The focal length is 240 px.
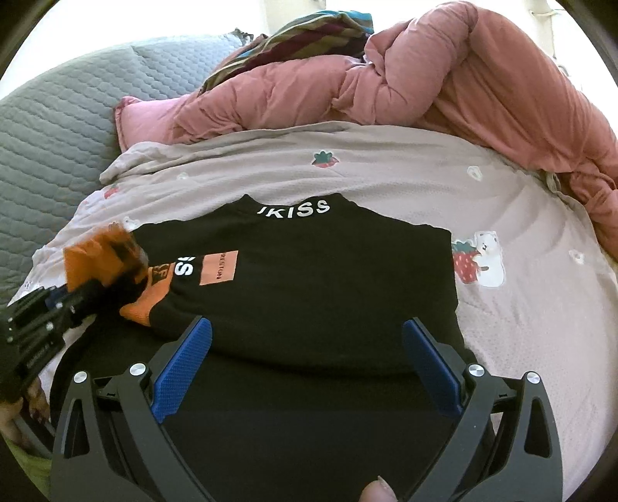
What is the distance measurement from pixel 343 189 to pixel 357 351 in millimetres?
229

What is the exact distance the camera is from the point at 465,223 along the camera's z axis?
262 mm

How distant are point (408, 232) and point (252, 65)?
0.58m

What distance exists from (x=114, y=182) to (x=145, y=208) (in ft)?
1.10

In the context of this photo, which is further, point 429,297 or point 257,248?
point 257,248

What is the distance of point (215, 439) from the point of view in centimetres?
11.4

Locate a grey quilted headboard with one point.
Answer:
[58,115]

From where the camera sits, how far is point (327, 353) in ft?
0.52

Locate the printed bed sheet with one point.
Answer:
[521,309]

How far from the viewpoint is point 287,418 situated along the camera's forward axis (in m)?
0.13

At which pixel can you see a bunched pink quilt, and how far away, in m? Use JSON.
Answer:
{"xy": [425, 77], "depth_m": 0.325}

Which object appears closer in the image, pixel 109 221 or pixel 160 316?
pixel 160 316

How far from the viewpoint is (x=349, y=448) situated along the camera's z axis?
0.11 meters

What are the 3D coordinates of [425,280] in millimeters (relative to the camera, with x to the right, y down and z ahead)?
(110, 23, 199)

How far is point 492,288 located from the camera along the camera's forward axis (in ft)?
0.63

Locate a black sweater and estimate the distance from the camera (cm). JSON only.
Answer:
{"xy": [309, 270], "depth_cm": 22.7}

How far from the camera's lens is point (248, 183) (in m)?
0.37

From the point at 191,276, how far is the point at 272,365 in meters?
0.14

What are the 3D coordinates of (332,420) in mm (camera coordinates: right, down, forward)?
(17, 108, 127)

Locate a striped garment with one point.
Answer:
(309,35)

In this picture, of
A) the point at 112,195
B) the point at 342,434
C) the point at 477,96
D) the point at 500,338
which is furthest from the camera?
the point at 112,195

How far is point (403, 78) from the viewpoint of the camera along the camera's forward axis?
1.121 ft
